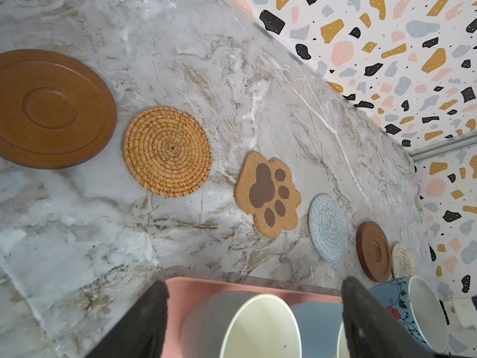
Which of the flowered blue mug at x=406, y=296 or the brown disc at x=38, y=103 is nearest the gripper's fingertips?
the brown disc
Would the gripper have to move left or right to meet the tan rattan round coaster at x=168, y=154?
left
How far is the salmon-pink tray at x=189, y=291 displaced sideways from the gripper fingers in centimeters?
left: 6.6 cm
How far into the scene is the salmon-pink tray at x=189, y=291, counting from the camera in centimeters?
25.9 cm
Project the fingertip-to-tan rattan round coaster at x=168, y=154 vector onto the approach axis: how long is it in centimeters?
20.0 cm
